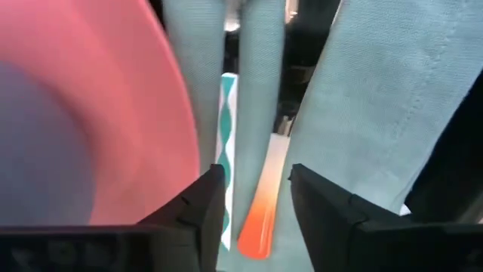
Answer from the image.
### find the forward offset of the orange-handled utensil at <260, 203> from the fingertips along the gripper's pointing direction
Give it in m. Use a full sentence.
The axial distance from the jaws to the orange-handled utensil at <260, 203> is 0.021 m.

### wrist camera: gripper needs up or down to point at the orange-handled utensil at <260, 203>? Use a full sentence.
The gripper, to aim squarely at the orange-handled utensil at <260, 203>, must move in the image down.

